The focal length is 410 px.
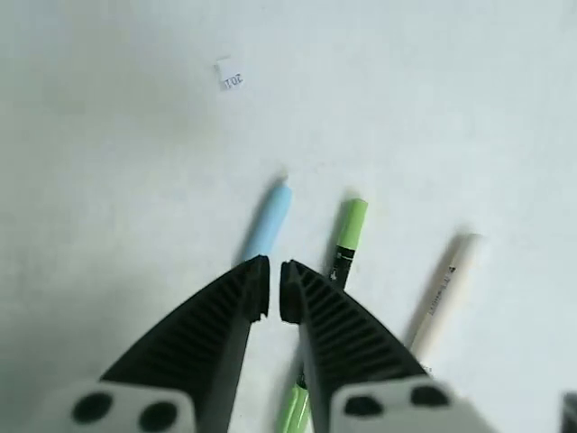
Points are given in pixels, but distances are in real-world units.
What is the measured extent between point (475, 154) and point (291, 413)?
6.55 inches

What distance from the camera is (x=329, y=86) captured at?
20.4cm

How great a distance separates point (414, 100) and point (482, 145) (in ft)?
0.141

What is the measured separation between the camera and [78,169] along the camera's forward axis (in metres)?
0.202

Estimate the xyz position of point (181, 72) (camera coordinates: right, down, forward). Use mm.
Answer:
(-49, -67, 200)

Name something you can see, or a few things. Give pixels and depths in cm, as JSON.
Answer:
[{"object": "light blue pen", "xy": [269, 221], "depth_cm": 20.6}, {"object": "cream pen", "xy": [453, 290], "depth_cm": 21.5}, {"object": "green pen", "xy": [350, 230], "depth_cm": 20.4}]

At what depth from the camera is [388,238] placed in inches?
8.44

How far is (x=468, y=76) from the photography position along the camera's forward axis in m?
0.207

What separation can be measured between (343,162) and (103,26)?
0.436 ft

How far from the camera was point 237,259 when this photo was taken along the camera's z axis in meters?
0.212

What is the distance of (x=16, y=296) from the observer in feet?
0.678

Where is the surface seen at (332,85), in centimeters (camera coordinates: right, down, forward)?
(2.4, -6.2, 20.4)

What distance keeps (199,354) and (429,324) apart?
16.0cm

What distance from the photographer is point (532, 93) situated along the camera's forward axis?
0.210 metres

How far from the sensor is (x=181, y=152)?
20.4 centimetres
